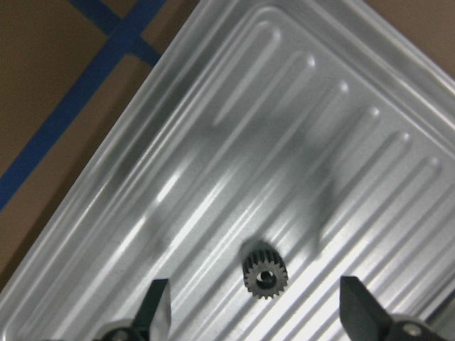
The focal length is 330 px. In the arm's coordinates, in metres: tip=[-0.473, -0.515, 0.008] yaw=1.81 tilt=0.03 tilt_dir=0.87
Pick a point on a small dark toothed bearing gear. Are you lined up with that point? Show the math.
Small dark toothed bearing gear: pixel (264, 269)
Spot straight below the gripper: (253, 289)
Gap right in the image: about 0.005 m
Gap up in the image: about 0.011 m
Image right, in the arm's axes = (cos(yaw), sin(yaw)) = (cos(1.81), sin(1.81)) = (-0.237, 0.972)
Image up, in the arm's axes = (-sin(yaw), cos(yaw)) = (-0.972, -0.237)
Move = gap right * image right + gap up * image up = 0.005 * (-0.237, 0.972) + 0.011 * (-0.972, -0.237) = (-0.012, 0.002) m
Goal = tip + move = (-0.473, -0.515) + (-0.012, 0.002) = (-0.485, -0.513) m
Distance to move = sqrt((-0.012)^2 + 0.002^2) = 0.012 m
Lined up (within 0.02 m)? 0.012 < 0.02, so yes
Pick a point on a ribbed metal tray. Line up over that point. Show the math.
Ribbed metal tray: pixel (289, 124)
Spot straight below the gripper: (253, 289)
Gap right in the image: about 0.018 m
Gap up in the image: about 0.079 m
Image right, in the arm's axes = (cos(yaw), sin(yaw)) = (cos(1.81), sin(1.81)) = (-0.237, 0.972)
Image up, in the arm's axes = (-sin(yaw), cos(yaw)) = (-0.972, -0.237)
Move = gap right * image right + gap up * image up = 0.018 * (-0.237, 0.972) + 0.079 * (-0.972, -0.237) = (-0.081, -0.001) m
Goal = tip + move = (-0.473, -0.515) + (-0.081, -0.001) = (-0.554, -0.516) m
Distance to move = sqrt((-0.081)^2 + (-0.001)^2) = 0.081 m
Already lined up (within 0.02 m)? 0.081 >= 0.02, so no
